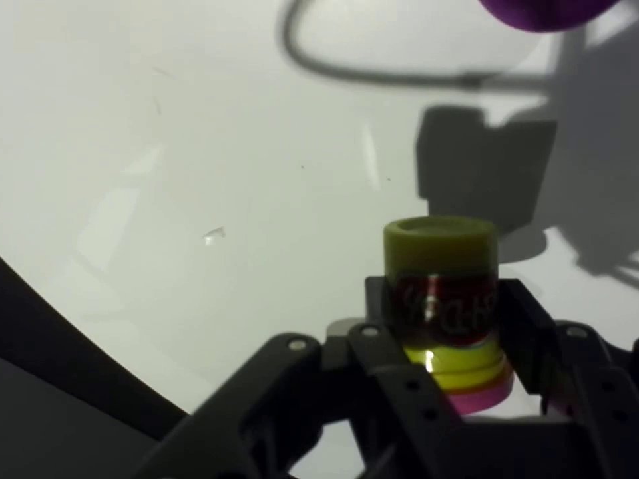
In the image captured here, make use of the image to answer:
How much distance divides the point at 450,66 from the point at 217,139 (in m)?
0.109

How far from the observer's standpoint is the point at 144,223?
10.75 inches

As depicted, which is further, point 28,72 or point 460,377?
point 28,72

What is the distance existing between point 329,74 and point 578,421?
156mm

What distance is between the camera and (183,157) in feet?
0.788

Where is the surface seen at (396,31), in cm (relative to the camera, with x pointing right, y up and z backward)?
(2.9, 7.8, -18.2)

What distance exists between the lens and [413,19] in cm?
17.8

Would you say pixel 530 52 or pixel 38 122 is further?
pixel 38 122

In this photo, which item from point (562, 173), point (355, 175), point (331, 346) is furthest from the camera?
point (355, 175)

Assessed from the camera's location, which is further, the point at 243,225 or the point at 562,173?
the point at 243,225

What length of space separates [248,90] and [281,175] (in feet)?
0.136

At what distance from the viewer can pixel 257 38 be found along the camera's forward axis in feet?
0.647

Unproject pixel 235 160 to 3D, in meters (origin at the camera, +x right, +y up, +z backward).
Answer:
(-0.039, 0.037, -0.235)

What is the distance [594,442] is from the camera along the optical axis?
7.7cm

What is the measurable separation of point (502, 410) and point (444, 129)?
0.192m

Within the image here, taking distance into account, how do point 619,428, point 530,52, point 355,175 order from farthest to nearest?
point 355,175
point 530,52
point 619,428

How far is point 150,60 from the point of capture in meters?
0.214

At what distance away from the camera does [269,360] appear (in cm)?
11.3

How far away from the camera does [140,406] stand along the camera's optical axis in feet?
5.664

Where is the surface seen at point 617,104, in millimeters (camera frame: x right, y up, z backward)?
(113, 51, -178)

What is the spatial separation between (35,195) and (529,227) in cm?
25.8

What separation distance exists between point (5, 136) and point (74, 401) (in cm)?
176.2

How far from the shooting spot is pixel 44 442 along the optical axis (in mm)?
1654
